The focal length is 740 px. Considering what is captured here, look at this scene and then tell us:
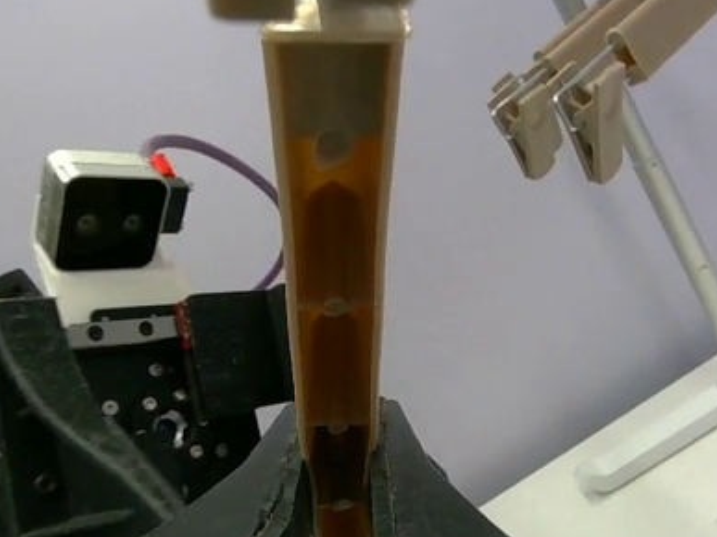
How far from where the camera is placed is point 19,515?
224mm

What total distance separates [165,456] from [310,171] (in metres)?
0.206

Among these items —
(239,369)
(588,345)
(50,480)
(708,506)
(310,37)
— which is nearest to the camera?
(310,37)

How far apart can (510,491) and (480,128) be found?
375mm

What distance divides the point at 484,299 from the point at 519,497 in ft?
0.683

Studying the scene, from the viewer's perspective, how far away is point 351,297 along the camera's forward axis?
0.330ft

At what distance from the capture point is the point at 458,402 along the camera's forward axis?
780 millimetres

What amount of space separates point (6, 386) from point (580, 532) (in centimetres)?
54.5

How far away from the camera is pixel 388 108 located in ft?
0.277

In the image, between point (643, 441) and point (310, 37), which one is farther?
point (643, 441)

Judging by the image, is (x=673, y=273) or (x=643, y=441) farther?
(x=673, y=273)

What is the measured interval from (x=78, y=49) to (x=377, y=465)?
686 mm

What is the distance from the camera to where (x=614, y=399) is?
0.792m

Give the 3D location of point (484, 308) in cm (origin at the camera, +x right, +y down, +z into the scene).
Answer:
(13.2, 4.2, 76.5)

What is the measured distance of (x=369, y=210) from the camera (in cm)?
9.3

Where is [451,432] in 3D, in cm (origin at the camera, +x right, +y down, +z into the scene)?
(10.1, 17.9, 78.6)

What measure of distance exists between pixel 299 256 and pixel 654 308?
0.757m

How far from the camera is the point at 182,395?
292mm

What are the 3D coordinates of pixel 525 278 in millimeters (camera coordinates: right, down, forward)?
(174, 11, 763)

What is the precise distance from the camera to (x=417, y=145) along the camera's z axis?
2.405 feet

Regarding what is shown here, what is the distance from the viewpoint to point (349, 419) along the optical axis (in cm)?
11.4

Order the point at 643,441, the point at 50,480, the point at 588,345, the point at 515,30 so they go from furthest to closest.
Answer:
the point at 588,345, the point at 515,30, the point at 643,441, the point at 50,480

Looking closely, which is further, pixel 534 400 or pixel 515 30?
pixel 534 400
